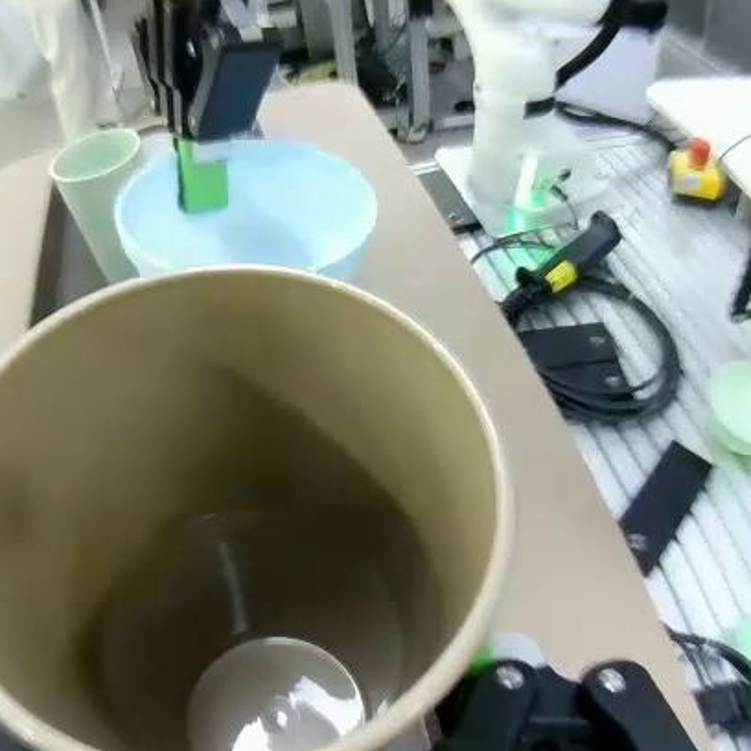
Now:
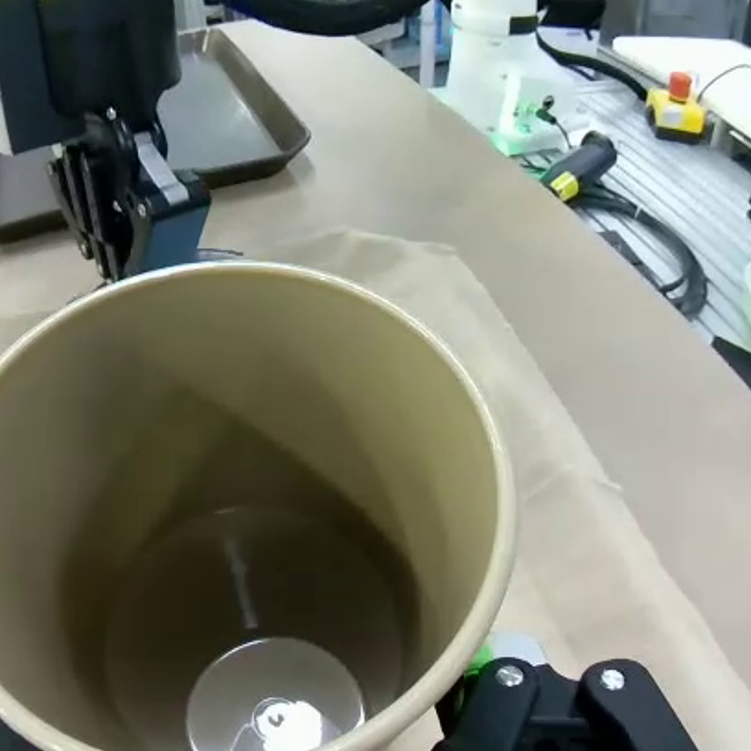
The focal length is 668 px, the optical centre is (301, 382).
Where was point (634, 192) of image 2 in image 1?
[634, 272]
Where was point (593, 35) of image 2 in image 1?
[655, 37]
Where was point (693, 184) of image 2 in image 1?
[697, 259]
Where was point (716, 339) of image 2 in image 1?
[672, 444]
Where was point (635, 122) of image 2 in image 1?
[655, 182]
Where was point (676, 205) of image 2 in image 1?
[675, 285]
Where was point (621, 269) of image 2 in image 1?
[550, 419]
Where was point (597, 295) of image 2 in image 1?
[520, 447]
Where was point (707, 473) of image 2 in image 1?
[560, 618]
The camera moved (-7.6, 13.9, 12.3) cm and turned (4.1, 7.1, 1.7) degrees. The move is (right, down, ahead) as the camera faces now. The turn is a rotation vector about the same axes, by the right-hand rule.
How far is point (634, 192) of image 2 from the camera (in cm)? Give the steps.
Match in image 1: (634, 272)
Lens distortion: too large to triangulate
Depth ≈ 74.9 cm
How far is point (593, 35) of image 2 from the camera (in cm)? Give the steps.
Match in image 1: (655, 37)
Lens distortion: too large to triangulate
Depth ≈ 201.1 cm
